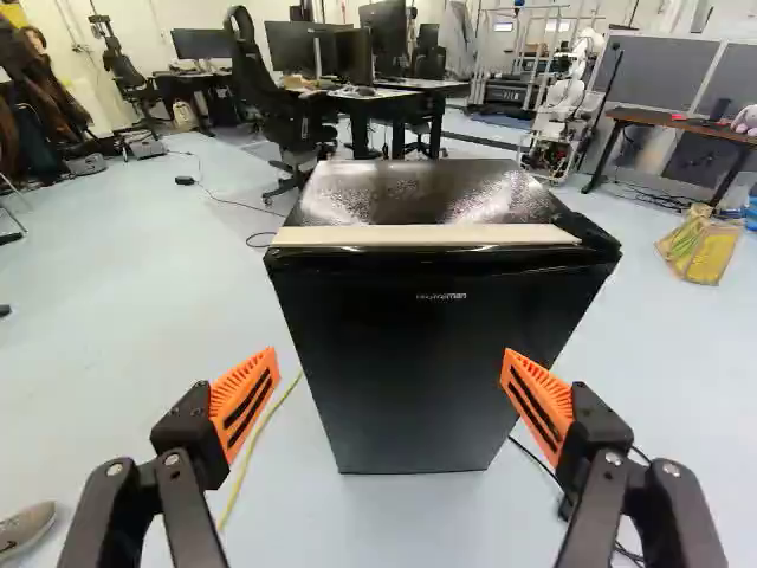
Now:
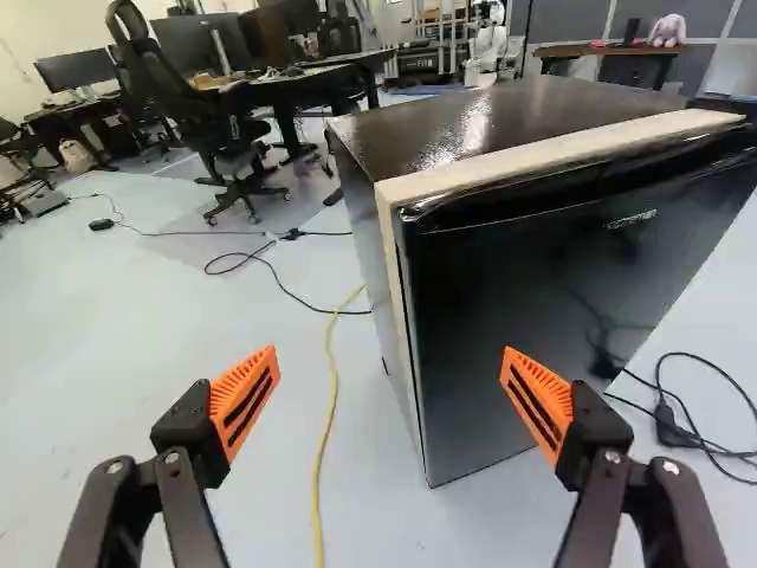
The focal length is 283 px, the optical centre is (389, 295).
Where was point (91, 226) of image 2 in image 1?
[176, 179]
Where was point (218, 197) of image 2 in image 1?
[280, 181]
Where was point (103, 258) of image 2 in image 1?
[176, 209]
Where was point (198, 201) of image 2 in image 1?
[264, 180]
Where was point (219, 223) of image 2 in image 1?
[273, 204]
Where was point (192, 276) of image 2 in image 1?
[235, 243]
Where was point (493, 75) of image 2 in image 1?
[562, 125]
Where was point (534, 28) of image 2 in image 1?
[615, 88]
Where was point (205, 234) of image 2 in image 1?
[258, 211]
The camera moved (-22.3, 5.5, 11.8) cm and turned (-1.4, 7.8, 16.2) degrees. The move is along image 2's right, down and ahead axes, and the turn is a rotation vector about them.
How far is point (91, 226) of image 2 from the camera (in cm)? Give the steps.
In image 1: (176, 179)
Lens distortion: too large to triangulate
Depth ≈ 237.9 cm
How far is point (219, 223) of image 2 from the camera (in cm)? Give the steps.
In image 1: (273, 204)
Lens distortion: small
Without the rotation = (273, 204) rotated by (1.4, -7.8, -16.2) degrees = (200, 234)
Parallax in x = 200 - 219 = -19 px
Pixels from centre = 200 - 389 = -189 px
Depth = (focal length · move right - pixels from centre · move ahead) / parallax = (283 · (-22.3) - (-189) · 11.8) / (-19) = (-6310.9 - (-2230.2)) / (-19) = -4080.7 / (-19) = 214.8 cm
